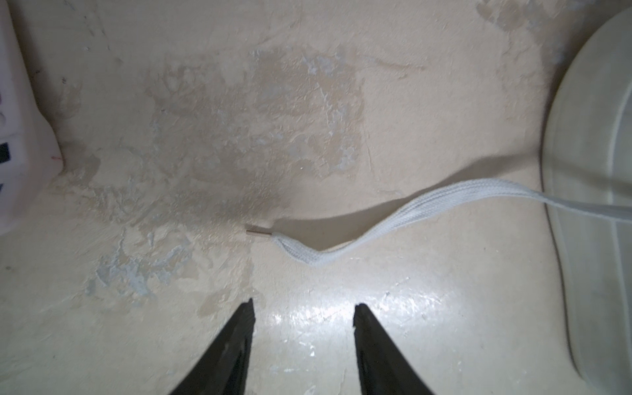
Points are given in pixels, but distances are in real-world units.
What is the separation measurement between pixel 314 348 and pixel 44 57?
259 mm

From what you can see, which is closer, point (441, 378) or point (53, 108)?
point (53, 108)

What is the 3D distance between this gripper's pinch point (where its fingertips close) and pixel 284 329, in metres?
0.080

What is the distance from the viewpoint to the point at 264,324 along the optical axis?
160 millimetres

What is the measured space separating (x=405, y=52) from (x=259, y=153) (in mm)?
117

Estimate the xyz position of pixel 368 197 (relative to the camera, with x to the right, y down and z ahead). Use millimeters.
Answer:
(45, 4, 155)

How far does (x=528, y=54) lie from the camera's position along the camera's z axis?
149mm

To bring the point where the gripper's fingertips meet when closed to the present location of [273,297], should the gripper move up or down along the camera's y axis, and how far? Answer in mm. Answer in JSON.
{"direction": "down", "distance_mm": 21}

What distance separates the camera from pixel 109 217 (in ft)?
0.498

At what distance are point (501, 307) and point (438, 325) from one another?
1.91 inches

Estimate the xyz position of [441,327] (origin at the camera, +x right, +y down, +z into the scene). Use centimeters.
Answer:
(10.3, 9.4, 16.3)

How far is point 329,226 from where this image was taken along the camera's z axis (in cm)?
15.5

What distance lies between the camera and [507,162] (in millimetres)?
154

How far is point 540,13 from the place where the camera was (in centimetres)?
14.8

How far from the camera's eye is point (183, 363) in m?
0.161

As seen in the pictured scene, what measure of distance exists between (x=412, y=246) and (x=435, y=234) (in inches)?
0.72

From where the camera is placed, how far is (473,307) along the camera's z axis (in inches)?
6.39

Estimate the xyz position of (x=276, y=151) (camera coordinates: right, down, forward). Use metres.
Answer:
(-0.019, -0.025, 0.151)

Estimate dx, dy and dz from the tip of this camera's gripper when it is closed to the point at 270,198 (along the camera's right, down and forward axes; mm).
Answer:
(-22, -46, 59)

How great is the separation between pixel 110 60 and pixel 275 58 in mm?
108

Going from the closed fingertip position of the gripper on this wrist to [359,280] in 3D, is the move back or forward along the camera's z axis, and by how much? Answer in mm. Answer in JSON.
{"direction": "forward", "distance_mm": 65}

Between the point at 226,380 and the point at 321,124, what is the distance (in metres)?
0.132

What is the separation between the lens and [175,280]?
0.156 metres
